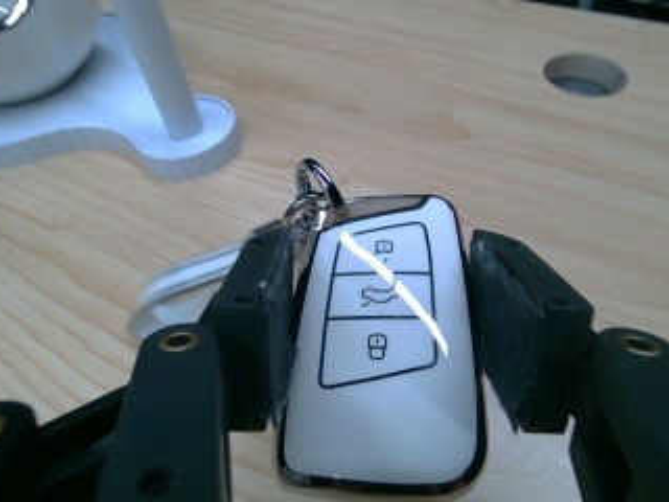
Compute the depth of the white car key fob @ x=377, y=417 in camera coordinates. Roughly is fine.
3 in.
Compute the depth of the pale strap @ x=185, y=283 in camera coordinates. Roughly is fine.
8 in.
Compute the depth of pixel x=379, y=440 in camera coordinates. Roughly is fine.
3 in.
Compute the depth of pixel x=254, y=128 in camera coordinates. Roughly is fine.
11 in.
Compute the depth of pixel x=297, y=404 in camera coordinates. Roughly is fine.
3 in.
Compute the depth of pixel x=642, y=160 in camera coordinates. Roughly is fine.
9 in.
